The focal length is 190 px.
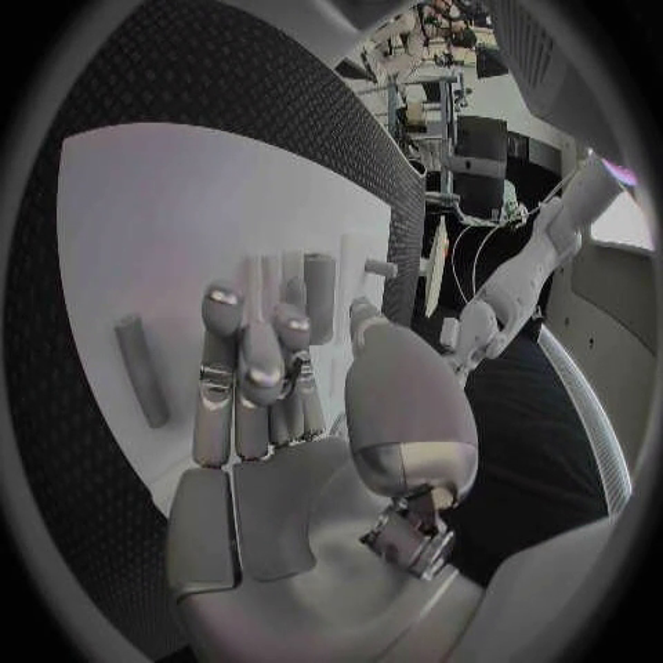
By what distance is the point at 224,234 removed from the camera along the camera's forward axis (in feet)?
0.327

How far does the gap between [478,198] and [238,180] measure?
1.342 metres

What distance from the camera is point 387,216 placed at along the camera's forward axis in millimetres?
290

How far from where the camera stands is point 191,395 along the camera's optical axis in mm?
102

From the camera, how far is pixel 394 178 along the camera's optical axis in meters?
0.295

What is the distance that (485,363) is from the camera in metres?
1.372

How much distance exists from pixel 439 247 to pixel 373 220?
4.064 feet

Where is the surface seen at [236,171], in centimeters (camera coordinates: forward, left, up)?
(9.4, 5.7, 8.1)

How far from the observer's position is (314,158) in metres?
0.142

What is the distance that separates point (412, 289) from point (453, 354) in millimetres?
287

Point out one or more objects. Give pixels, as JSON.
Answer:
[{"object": "loose cylinder", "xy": [142, 370]}]

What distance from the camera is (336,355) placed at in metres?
0.243

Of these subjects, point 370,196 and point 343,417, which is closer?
point 370,196

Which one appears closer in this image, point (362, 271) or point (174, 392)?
point (174, 392)

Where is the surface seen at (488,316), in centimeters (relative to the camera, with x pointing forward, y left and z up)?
(28.1, -31.4, 2.2)

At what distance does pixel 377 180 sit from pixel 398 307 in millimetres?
287

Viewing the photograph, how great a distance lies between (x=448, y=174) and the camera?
83.0 centimetres

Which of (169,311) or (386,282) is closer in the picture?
(169,311)
